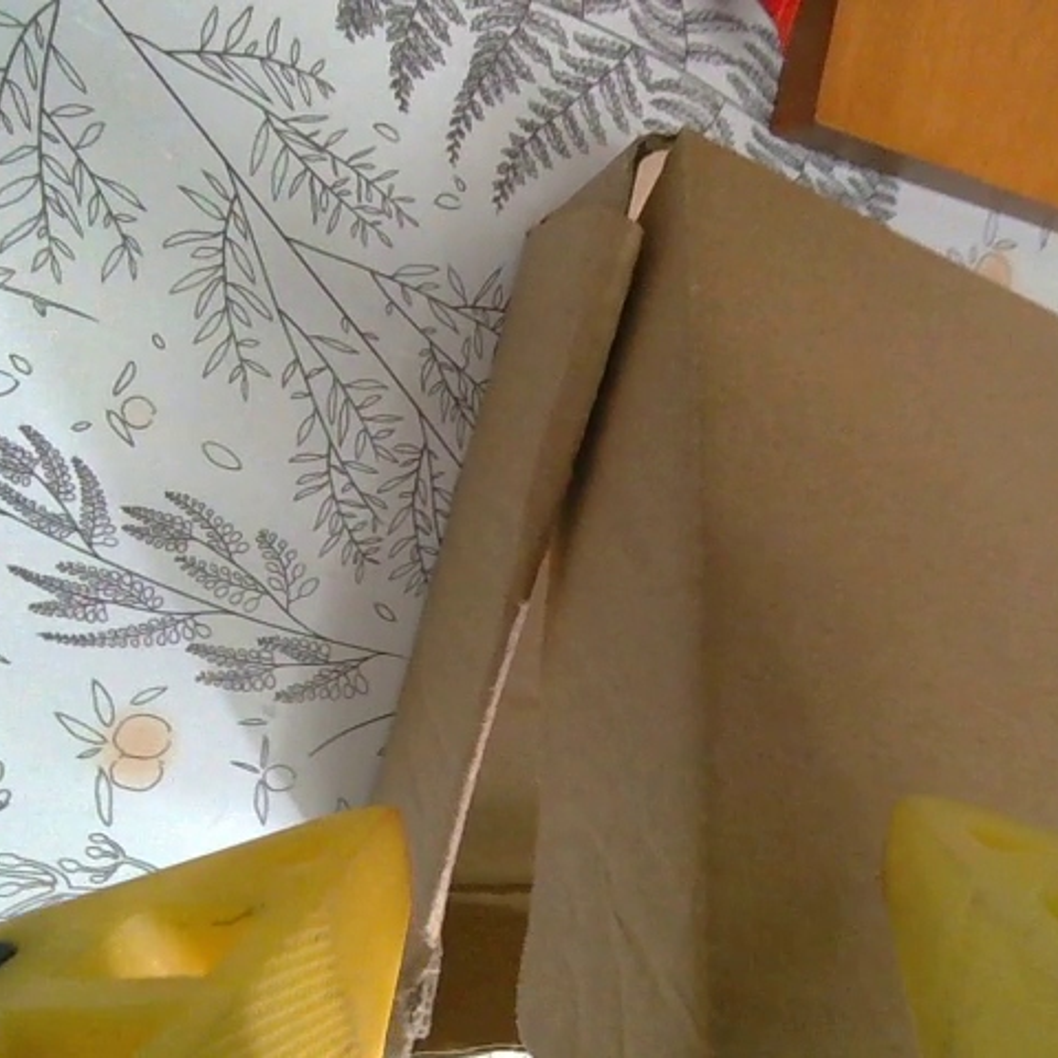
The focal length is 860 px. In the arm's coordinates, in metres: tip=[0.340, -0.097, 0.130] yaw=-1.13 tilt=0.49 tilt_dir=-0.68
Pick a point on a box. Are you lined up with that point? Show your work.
Box: at (891, 538)
Spot straight below the gripper: (484, 650)
Gap right in the picture ≈ 0.056 m
Gap up in the picture ≈ 0.021 m
Picture right, in the arm's axes = (cos(yaw), sin(yaw)) = (cos(-1.13), sin(-1.13)) = (0.427, -0.904)
Picture up, in the arm's axes = (-sin(yaw), cos(yaw)) = (0.904, 0.427)
Move = gap right · picture right + gap up · picture up = 0.056 · (0.427, -0.904) + 0.021 · (0.904, 0.427) = (0.043, -0.042) m
Goal = tip + move = (0.340, -0.097) + (0.043, -0.042) = (0.383, -0.139) m
Length of the move = √(0.043² + (-0.042)²) = 0.060 m
Lined up (within 0.02 m)? 0.060 ≥ 0.02, so no
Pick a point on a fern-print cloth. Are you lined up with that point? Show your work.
Fern-print cloth: at (219, 230)
Spot straight below the gripper: (484, 650)
Gap right in the picture ≈ -0.034 m
Gap up in the picture ≈ 0.073 m
Picture right, in the arm's axes = (cos(yaw), sin(yaw)) = (cos(-1.13), sin(-1.13)) = (0.427, -0.904)
Picture up, in the arm's axes = (-sin(yaw), cos(yaw)) = (0.904, 0.427)
Move = gap right · picture right + gap up · picture up = -0.034 · (0.427, -0.904) + 0.073 · (0.904, 0.427) = (0.051, 0.062) m
Goal = tip + move = (0.340, -0.097) + (0.051, 0.062) = (0.391, -0.035) m
Length of the move = √(0.051² + 0.062²) = 0.080 m
Lined up (within 0.02 m)? 0.080 ≥ 0.02, so no
